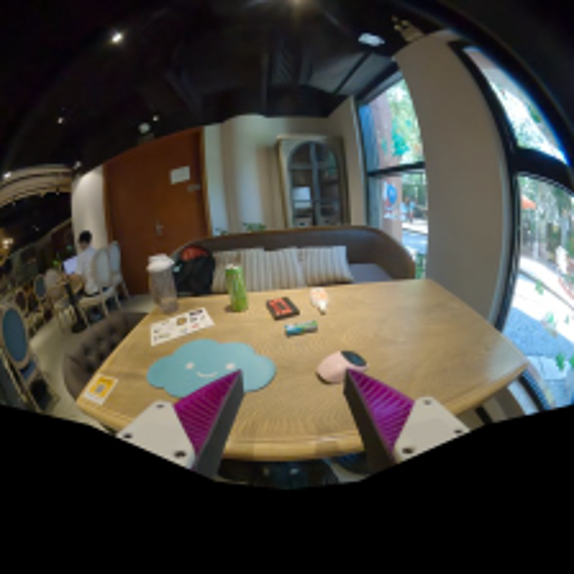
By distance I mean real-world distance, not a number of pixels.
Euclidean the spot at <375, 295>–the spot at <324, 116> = 11 feet
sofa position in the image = <295, 239>
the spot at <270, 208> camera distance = 10 feet
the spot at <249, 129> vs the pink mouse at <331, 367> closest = the pink mouse at <331, 367>
